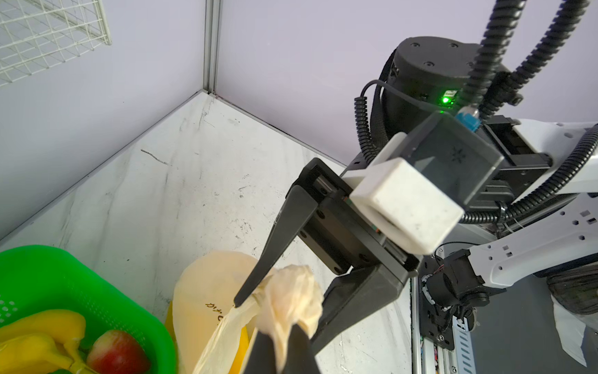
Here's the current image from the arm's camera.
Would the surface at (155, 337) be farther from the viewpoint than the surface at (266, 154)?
no

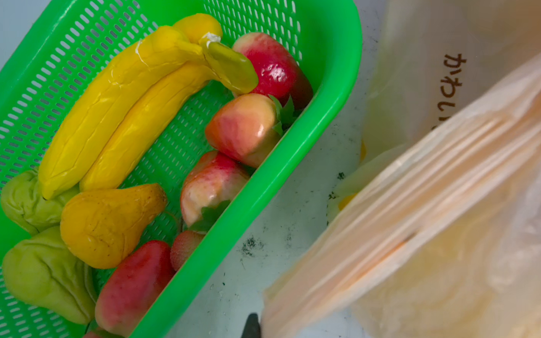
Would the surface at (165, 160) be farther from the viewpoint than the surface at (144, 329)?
yes

